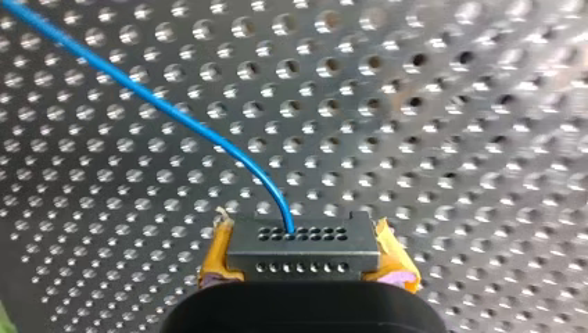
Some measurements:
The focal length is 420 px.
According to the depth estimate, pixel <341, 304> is 8cm from the camera.
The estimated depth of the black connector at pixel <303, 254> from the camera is 12cm.
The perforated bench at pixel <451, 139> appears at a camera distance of 20cm.
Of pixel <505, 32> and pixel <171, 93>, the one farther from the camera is pixel <171, 93>.
